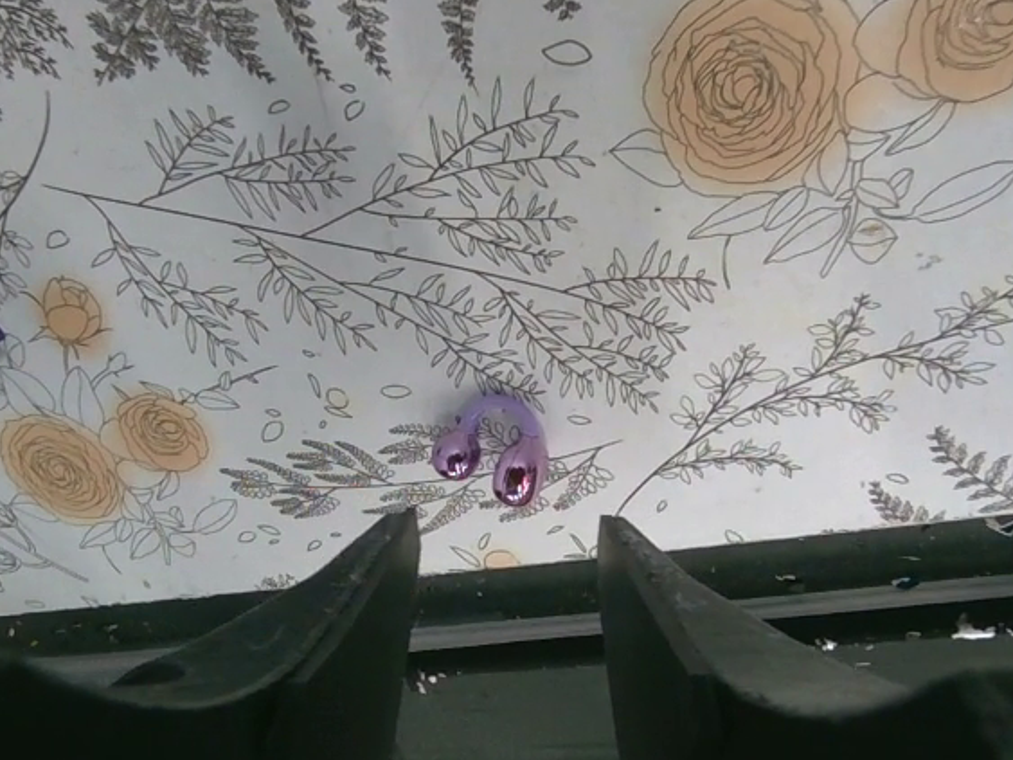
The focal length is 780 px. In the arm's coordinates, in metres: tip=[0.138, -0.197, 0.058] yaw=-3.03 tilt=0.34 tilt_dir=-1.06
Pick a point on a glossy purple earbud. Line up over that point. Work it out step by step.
Glossy purple earbud: at (456, 454)
Where the gripper would land: (533, 388)
Offset right in the image ~ -0.019 m
Offset up in the image ~ -0.017 m
Image right, in the arm's axes = (cos(yaw), sin(yaw)) = (cos(-3.03), sin(-3.03)) = (-0.994, -0.111)
Image up, in the arm's axes = (-sin(yaw), cos(yaw)) = (0.111, -0.994)
Move = offset right * image right + offset up * image up = -0.019 * (-0.994, -0.111) + (-0.017) * (0.111, -0.994) = (0.017, 0.019) m
New position = tip + move = (0.138, -0.197) + (0.017, 0.019) = (0.155, -0.178) m
Length of the move = sqrt(0.017**2 + 0.019**2) = 0.025 m
Lined up already (within 0.02 m)? 0.025 >= 0.02, so no
